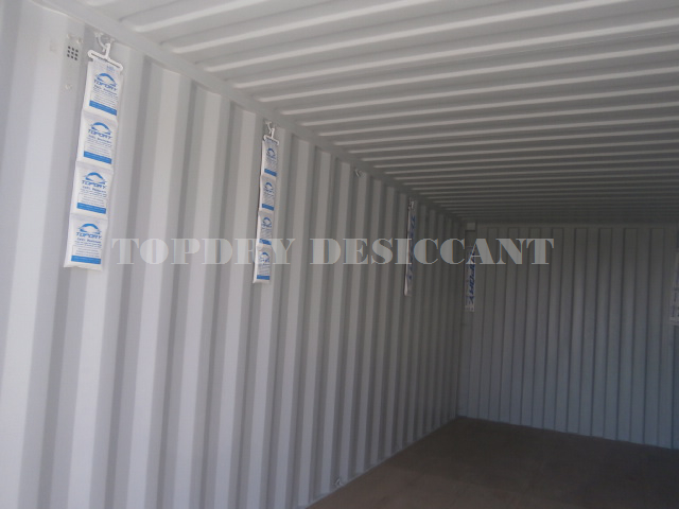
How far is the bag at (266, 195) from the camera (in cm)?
295.1
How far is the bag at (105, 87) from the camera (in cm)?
202.3
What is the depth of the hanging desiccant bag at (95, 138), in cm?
200.7
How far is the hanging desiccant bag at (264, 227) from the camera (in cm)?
294.0
